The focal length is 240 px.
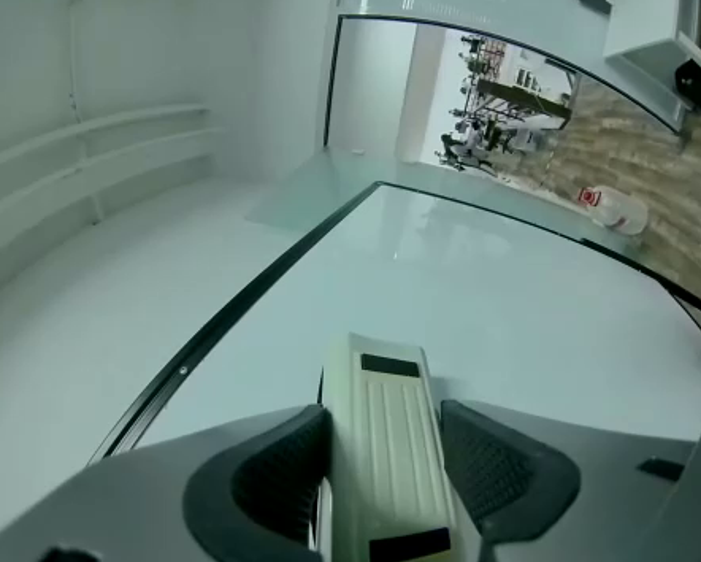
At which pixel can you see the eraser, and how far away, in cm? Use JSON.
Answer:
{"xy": [389, 469], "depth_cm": 7.6}

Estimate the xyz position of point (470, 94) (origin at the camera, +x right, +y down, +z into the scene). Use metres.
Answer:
(1.591, -2.644, 2.620)

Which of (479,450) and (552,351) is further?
(552,351)

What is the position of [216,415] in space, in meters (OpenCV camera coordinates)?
(-0.080, 0.077, 0.122)

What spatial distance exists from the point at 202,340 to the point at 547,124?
4031mm

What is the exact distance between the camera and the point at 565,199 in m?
1.965

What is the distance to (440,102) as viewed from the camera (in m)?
2.782

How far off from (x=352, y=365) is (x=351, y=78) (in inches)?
135.47

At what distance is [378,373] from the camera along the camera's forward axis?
10.2 centimetres

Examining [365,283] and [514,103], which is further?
[514,103]

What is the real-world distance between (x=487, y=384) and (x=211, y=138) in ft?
7.599

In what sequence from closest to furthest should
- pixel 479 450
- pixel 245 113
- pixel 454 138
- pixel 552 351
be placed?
pixel 479 450
pixel 552 351
pixel 245 113
pixel 454 138

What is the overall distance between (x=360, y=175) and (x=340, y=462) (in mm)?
1246

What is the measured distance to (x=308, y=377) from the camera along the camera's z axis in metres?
0.150

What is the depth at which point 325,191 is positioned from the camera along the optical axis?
110.9cm

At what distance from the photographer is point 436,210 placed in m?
0.462

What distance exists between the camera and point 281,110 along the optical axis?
1.493 metres

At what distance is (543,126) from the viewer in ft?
7.689
